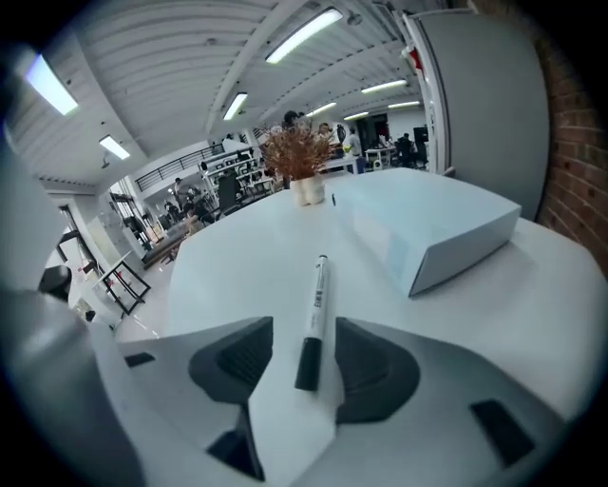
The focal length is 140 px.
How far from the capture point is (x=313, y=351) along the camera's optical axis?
0.11 m

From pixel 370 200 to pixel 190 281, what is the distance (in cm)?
36.6

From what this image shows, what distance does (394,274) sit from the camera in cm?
13.3

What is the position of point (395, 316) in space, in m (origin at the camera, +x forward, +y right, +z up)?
(0.111, 0.081, -0.063)

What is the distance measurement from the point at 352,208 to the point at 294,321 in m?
0.17

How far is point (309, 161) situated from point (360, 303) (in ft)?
1.16

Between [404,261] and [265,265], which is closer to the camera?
[404,261]

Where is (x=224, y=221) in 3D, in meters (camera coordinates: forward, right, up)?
(0.592, -0.364, 0.115)

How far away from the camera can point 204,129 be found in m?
3.02

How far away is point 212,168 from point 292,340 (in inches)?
198.94

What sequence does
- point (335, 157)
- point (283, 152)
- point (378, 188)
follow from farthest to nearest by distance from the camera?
point (335, 157), point (283, 152), point (378, 188)

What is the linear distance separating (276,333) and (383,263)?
0.14 metres

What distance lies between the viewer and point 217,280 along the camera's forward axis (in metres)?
0.23

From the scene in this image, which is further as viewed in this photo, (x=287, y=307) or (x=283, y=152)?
(x=283, y=152)

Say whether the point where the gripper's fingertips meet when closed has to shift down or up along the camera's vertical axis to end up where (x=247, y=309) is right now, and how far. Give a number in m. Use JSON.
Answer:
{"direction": "down", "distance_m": 0.025}

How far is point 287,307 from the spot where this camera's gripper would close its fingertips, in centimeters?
5.0

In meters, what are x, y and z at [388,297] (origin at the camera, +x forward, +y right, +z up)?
(0.128, 0.082, -0.050)

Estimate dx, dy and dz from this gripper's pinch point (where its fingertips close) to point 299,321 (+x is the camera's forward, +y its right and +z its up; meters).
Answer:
(0.028, 0.001, -0.022)

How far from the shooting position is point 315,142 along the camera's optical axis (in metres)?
0.32

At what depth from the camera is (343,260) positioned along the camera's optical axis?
0.629 feet

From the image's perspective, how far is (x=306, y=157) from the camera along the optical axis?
0.34m

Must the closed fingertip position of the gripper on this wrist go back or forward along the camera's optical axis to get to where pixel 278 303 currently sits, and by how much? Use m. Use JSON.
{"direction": "forward", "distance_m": 0.053}

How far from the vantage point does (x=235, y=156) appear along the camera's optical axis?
12.825 ft

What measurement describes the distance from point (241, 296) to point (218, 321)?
0.05 m

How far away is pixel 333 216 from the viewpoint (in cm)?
31.5

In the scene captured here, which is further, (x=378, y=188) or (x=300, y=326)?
(x=378, y=188)

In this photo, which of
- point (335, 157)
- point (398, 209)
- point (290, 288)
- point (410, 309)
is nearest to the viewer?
point (410, 309)
